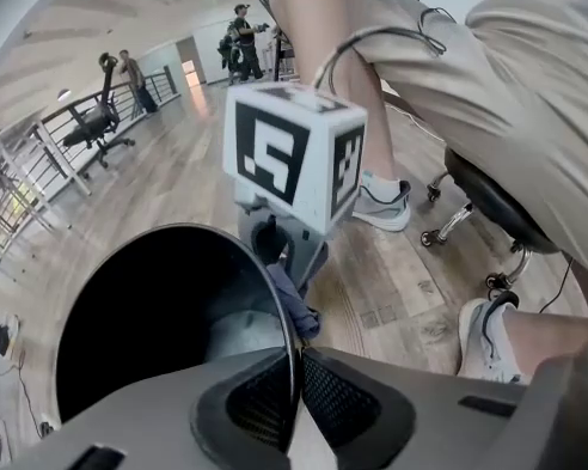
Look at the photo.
closer: the spot at (453, 303) or the spot at (160, 111) = The spot at (453, 303).
measured distance the spot at (453, 303) to the spot at (406, 287) = 11 cm.
depth to the spot at (243, 225) = 19 cm.
measured depth of the spot at (434, 209) = 46 cm.
